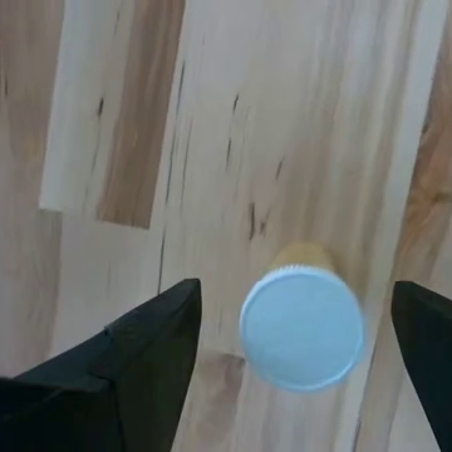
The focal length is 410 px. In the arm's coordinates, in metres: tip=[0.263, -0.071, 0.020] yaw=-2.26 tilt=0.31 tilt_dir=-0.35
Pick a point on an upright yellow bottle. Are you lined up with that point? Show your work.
Upright yellow bottle: at (301, 329)
Where the gripper would land: (305, 300)
Offset right in the image ≈ 0.000 m
Offset up in the image ≈ 0.003 m
Image right, in the arm's axes = (cos(yaw), sin(yaw)) = (cos(-2.26), sin(-2.26)) = (-0.636, -0.772)
Image up, in the arm's axes = (-sin(yaw), cos(yaw)) = (0.772, -0.636)
Move = offset right × image right + offset up × image up = 0.000 × (-0.636, -0.772) + 0.003 × (0.772, -0.636) = (0.002, -0.002) m
Target = tip + move = (0.263, -0.071) + (0.002, -0.002) = (0.265, -0.073) m
Distance to move = √(0.002² + (-0.002)²) = 0.003 m
Lined up (within 0.02 m)? 0.003 < 0.02, so yes
